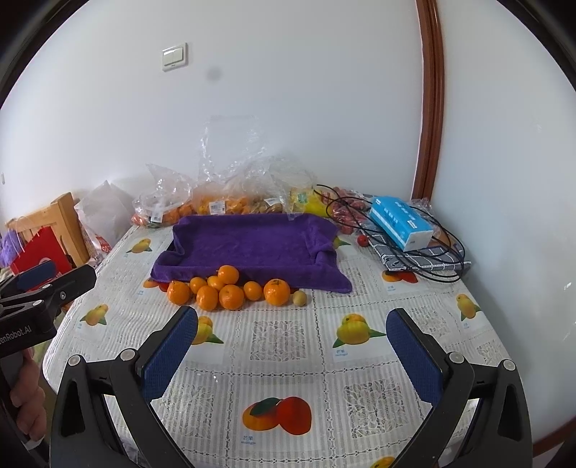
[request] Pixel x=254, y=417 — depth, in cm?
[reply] About 20.3 cm from the camera.
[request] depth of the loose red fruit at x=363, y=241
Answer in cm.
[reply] The camera is 48.7 cm from the loose red fruit at x=363, y=241.
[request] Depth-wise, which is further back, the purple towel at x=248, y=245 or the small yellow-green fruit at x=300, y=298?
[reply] The purple towel, I'd say.
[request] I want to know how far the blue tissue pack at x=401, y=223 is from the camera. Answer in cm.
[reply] 44.4 cm, roughly.
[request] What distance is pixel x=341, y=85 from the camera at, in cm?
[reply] Its depth is about 51.4 cm.
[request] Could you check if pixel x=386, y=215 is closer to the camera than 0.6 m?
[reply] Yes.
